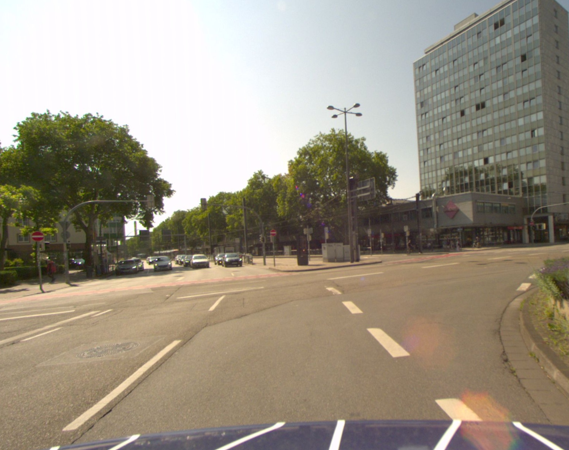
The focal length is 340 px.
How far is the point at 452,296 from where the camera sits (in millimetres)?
9271

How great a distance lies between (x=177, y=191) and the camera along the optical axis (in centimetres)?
5358

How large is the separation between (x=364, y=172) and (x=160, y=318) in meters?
54.6

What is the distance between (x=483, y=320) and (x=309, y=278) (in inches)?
445

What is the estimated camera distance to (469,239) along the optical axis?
54216mm

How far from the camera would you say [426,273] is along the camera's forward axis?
50.7ft

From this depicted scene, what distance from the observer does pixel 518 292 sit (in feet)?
29.9

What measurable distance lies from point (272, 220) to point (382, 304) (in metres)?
69.7

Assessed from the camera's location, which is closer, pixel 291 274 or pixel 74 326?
pixel 74 326

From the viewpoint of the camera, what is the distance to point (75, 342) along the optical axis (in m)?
7.45

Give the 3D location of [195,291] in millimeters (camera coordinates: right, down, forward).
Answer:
(-3606, 2880, 15218)

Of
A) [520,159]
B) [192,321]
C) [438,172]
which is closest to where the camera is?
[192,321]

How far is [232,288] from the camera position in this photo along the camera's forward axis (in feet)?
51.2

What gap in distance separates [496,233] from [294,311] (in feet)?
187

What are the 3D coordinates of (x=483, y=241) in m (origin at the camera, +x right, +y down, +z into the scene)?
(35.12, 2.67, 55.02)

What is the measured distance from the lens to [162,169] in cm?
4706

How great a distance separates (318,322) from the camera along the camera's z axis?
7.37 m

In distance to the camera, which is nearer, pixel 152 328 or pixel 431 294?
pixel 152 328

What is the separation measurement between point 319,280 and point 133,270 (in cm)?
2540

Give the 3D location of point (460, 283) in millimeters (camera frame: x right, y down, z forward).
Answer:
(6459, 2143, 11519)

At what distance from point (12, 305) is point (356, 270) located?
16.7m

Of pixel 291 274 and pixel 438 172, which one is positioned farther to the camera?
pixel 438 172

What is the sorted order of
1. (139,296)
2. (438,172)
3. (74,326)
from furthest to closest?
(438,172)
(139,296)
(74,326)
